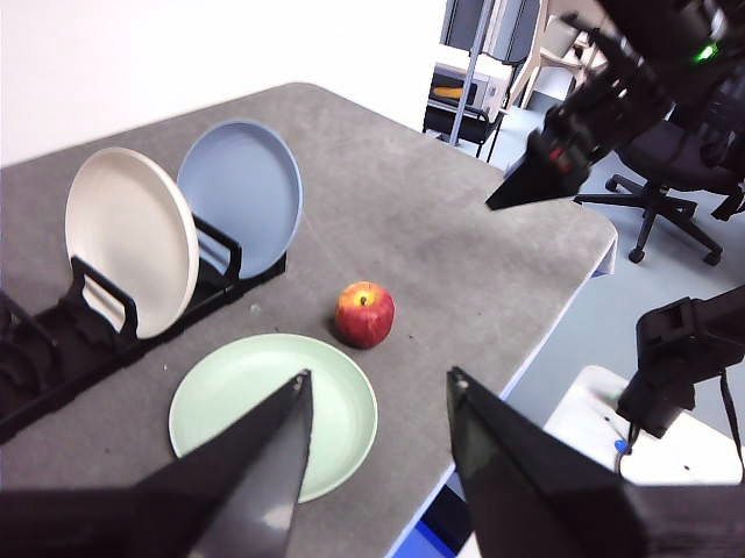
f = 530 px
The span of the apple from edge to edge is 6.9 centimeters.
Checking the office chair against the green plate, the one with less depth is the green plate.
